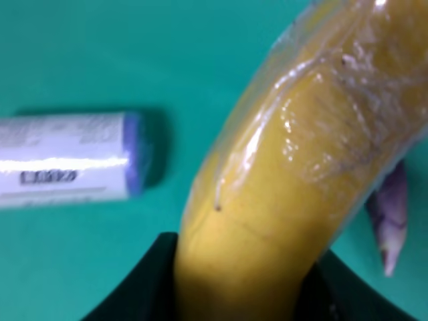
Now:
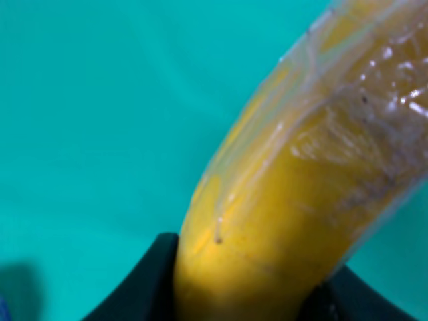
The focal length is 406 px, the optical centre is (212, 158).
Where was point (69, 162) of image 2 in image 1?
[199, 25]
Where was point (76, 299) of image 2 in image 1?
[194, 145]
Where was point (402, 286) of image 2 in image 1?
out of view
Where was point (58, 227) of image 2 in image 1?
[183, 81]
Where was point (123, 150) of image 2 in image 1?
[248, 21]
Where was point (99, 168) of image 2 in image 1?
[225, 35]
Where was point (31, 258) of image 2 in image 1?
[158, 104]
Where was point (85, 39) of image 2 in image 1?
out of view
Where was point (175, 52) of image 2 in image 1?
out of view
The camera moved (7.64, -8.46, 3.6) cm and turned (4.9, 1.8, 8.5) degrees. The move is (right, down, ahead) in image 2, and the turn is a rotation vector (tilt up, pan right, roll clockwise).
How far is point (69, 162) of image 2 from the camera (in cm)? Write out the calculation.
Match in image 1: (199, 25)
Lens distortion: small
Corrected for the turn = (199, 25) rotated by (-4.9, -1.8, -8.5) degrees = (170, 66)
Disparity in x = 170 − 69 = 101 px
Pixels from centre = 170 − 212 = -42 px
Depth = (focal length × move right − pixels from centre × move ahead) ÷ disparity = (406 × 7.64 − (-42) × 3.6) ÷ 101 = (3101.84 − (-151.2)) ÷ 101 = 3253.04 ÷ 101 = 32.2 cm
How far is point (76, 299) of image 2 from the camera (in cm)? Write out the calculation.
Match in image 1: (194, 145)
Lens distortion: small
Corrected for the turn = (194, 145) rotated by (-4.9, -1.8, -8.5) degrees = (182, 183)
Disparity in y = 183 − 299 = -116 px
Pixels from centre = 183 − 158 = 25 px
Depth = (focal length × move down − pixels from centre × move ahead) ÷ disparity = (406 × (-8.46) − 25 × 3.6) ÷ (-116) = (-3434.76 − 90) ÷ (-116) = -3524.76 ÷ (-116) = 30.4 cm
